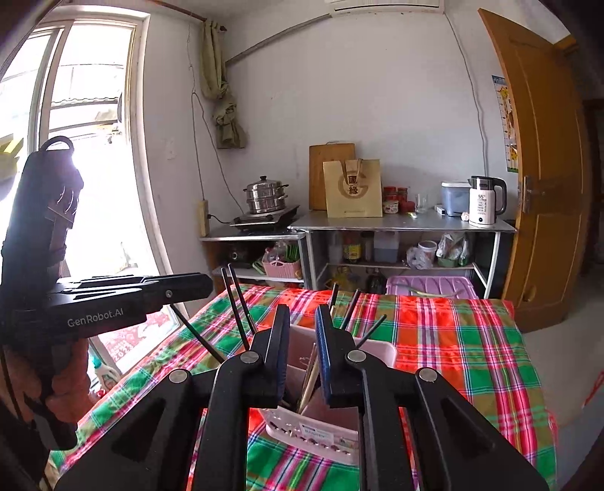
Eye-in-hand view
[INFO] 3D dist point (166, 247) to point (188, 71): 121.0 centimeters
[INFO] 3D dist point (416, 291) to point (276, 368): 127.9 centimeters
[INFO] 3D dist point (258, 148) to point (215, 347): 150.8 centimeters
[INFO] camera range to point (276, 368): 7.7 centimeters
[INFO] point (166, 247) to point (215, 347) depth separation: 78.6 centimeters
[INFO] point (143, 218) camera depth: 111.8 centimeters
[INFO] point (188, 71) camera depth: 107.4 centimeters
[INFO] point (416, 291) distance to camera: 116.5 centimeters
